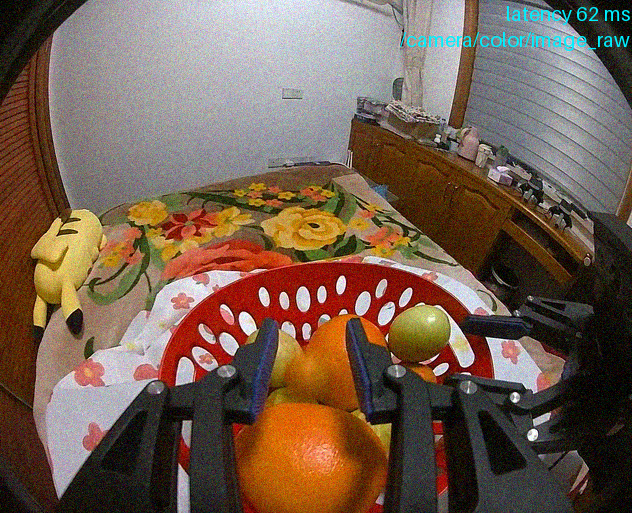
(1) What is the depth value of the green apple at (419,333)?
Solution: It's about 17.3 cm away.
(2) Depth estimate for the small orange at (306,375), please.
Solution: 16.5 cm.
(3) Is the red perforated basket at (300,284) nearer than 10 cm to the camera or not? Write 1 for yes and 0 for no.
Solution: 0
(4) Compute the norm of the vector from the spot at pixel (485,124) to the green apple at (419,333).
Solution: I'd say 191.9 cm.
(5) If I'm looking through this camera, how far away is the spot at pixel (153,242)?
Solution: Close to 77.2 cm.
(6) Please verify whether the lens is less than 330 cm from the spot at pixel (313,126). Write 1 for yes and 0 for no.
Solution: 1
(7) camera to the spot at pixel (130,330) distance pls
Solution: 44.9 cm, roughly.
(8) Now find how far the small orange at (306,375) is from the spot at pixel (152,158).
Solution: My estimate is 192.8 cm.
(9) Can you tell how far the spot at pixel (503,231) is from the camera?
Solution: Estimated at 105.0 cm.
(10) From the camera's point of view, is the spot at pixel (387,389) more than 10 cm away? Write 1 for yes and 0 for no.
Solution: 0
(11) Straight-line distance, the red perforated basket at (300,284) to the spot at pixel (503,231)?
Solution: They're about 136.4 cm apart.
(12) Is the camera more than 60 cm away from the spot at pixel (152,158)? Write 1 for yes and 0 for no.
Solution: 1
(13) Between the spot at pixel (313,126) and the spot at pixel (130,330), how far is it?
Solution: 196.4 cm or so.
